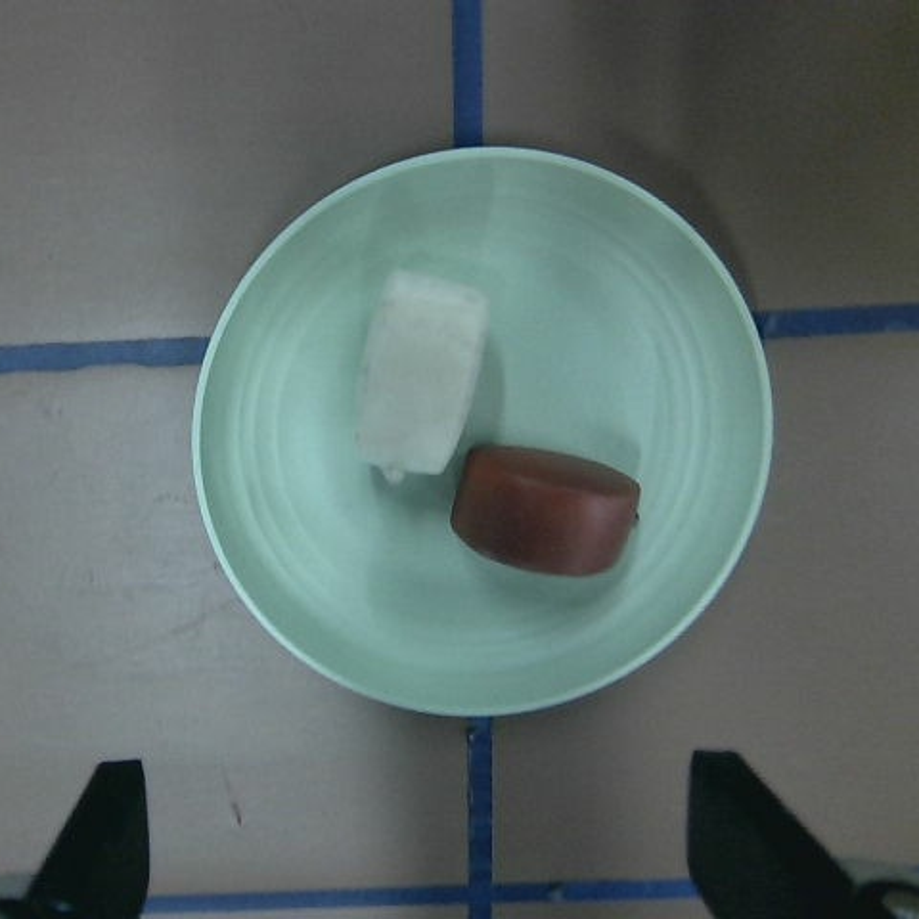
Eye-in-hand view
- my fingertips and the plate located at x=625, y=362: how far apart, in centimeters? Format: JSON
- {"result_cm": 20.4}
